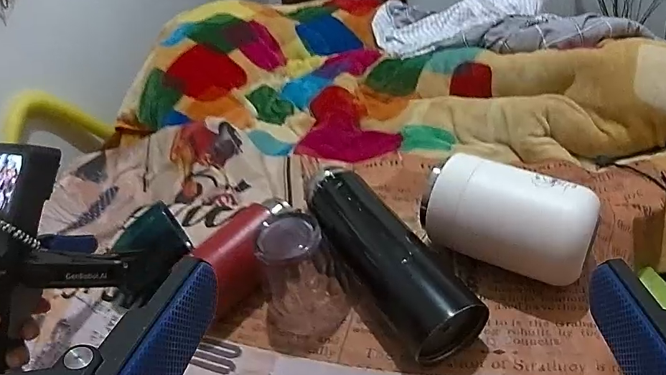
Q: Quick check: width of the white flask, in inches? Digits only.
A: 3.1
